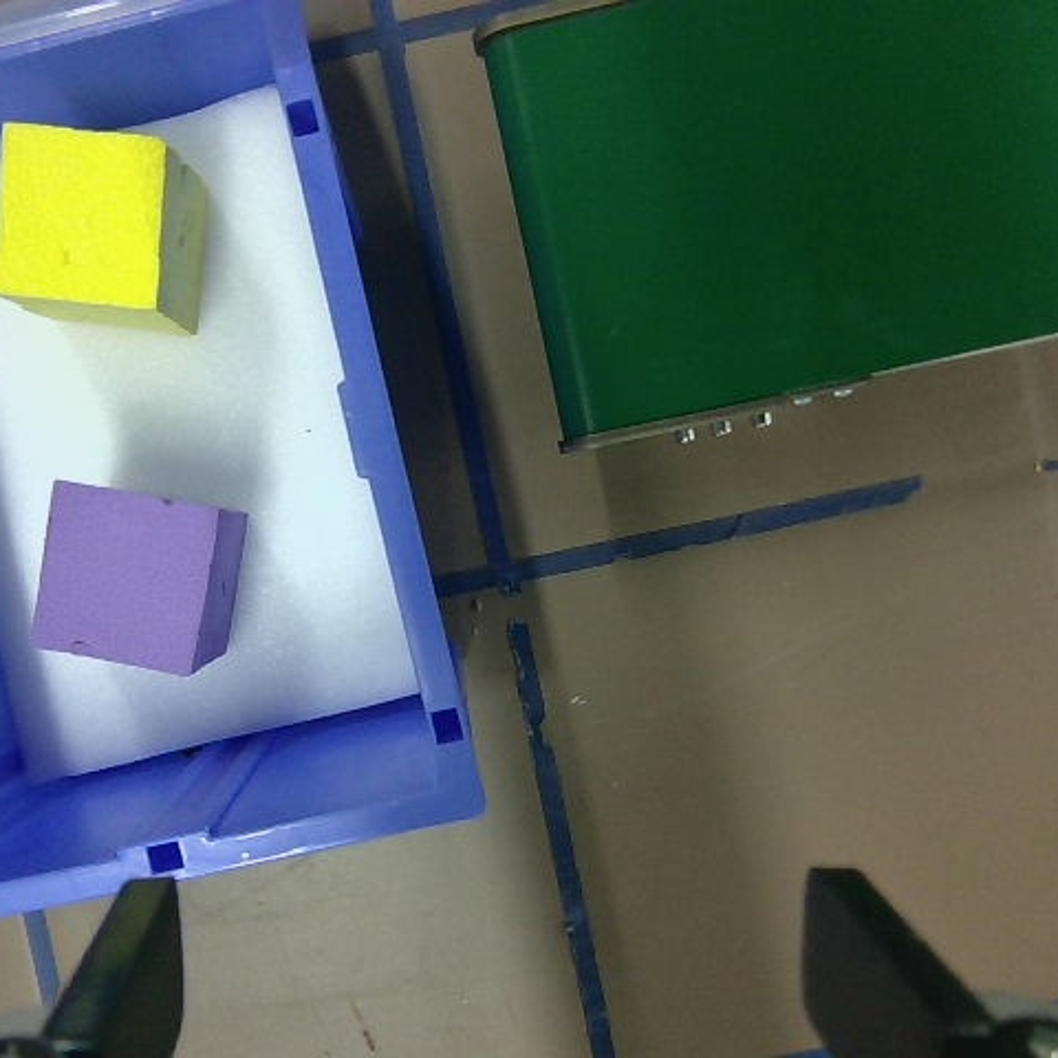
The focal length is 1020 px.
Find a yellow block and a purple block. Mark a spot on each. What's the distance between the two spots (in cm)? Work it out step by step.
Yellow block: pixel (98, 221), depth: about 35.0 cm
Purple block: pixel (139, 578), depth: about 35.4 cm
Offset across the image: about 12.4 cm
Depth offset = 35.4 - 35.0 = 0.4 cm
Total distance = sqrt(offset across the image^2 + depth offset^2) = sqrt(12.4^2 + 0.4^2) = 12.4 cm
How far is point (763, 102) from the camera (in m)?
0.36
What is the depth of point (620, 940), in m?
0.45
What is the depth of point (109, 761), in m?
0.41
